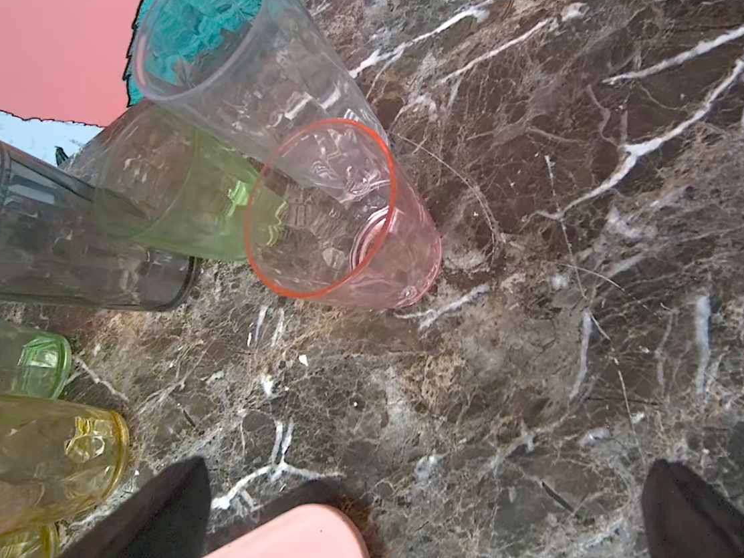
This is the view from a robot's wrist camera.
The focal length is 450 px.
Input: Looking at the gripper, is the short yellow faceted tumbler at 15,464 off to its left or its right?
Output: The answer is left.
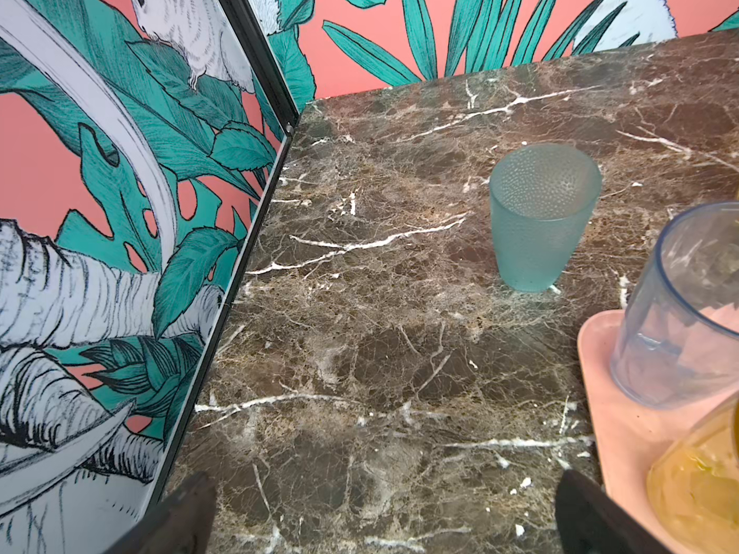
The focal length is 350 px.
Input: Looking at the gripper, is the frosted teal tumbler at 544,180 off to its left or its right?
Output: The answer is right.
